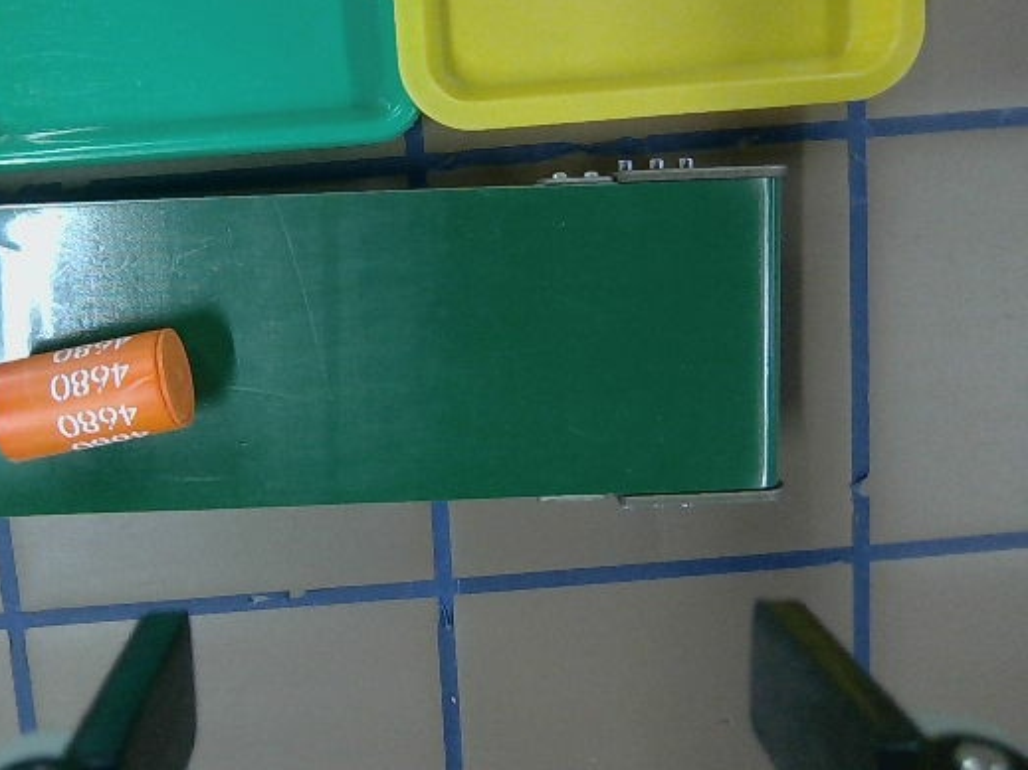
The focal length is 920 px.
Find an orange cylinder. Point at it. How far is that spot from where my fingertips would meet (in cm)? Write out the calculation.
Where the fingertips would meet: at (466, 626), depth ≈ 16.0 cm
Orange cylinder: at (119, 388), depth ≈ 41.1 cm
Forward = object depth - fingertip depth = 41.1 - 16.0 = 25.1 cm
Right of the fingertips ≈ -13.6 cm
Down from the fingertips ≈ -1.6 cm
Straight-line distance = √(forward² + right² + down²) = √(25.1² + (-13.6)² + (-1.6)²) = 28.6 cm
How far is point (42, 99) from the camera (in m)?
0.49
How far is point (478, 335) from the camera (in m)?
0.43
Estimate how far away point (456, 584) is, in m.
0.53
